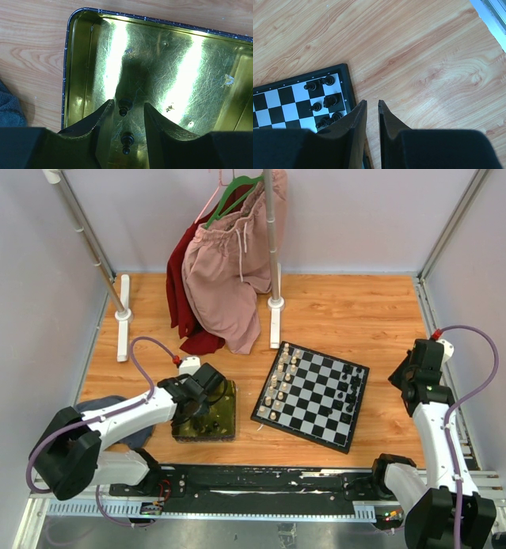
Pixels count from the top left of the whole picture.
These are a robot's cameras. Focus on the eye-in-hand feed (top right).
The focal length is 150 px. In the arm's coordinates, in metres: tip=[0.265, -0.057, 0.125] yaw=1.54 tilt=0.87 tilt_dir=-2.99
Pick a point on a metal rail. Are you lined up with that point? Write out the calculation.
Metal rail: at (504, 31)
Spot straight below the gripper: (388, 94)
Gap right in the image ≈ 0.177 m
Gap up in the image ≈ 0.097 m
Image right, in the arm's axes = (cos(yaw), sin(yaw)) = (cos(1.54), sin(1.54)) = (0.031, 1.000)
Image up, in the arm's axes = (-sin(yaw), cos(yaw)) = (-1.000, 0.031)
Move = gap right · image right + gap up · image up = 0.177 · (0.031, 1.000) + 0.097 · (-1.000, 0.031) = (-0.092, 0.180) m
Goal = tip + move = (0.265, -0.057) + (-0.092, 0.180) = (0.173, 0.123) m
Length of the move = √((-0.092)² + 0.180²) = 0.202 m
Lined up (within 0.02 m)? 0.202 ≥ 0.02, so no
